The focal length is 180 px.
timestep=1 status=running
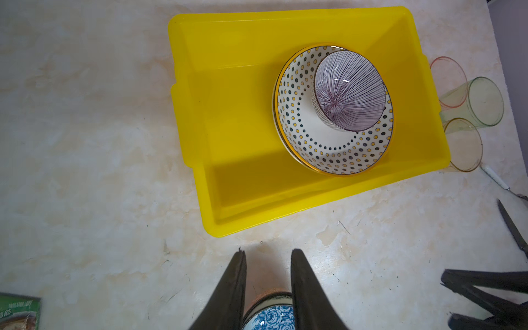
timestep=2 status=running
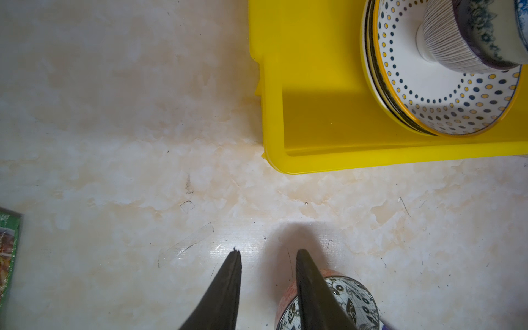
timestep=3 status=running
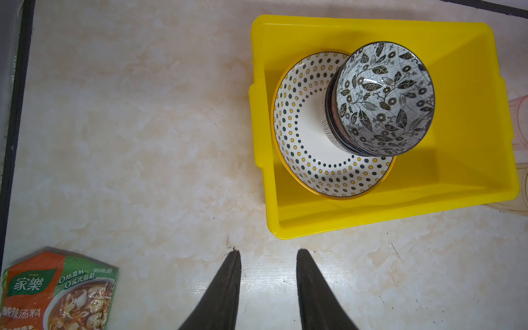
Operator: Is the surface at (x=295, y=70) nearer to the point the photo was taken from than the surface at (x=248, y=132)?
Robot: yes
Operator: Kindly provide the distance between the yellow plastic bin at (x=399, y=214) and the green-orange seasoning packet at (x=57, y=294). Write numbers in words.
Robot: forty-four centimetres
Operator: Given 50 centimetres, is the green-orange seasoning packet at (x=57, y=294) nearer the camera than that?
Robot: yes
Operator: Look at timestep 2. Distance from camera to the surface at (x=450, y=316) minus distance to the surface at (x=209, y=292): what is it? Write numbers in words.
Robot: twenty-three centimetres
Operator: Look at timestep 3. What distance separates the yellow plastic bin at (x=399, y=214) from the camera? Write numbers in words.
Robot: twenty-three centimetres
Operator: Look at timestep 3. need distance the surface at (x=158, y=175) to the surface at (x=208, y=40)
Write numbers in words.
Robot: twenty-two centimetres
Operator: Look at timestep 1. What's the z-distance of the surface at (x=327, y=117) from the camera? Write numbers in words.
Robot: twenty-five centimetres
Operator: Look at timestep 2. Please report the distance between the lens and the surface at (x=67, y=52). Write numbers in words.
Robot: eighteen centimetres
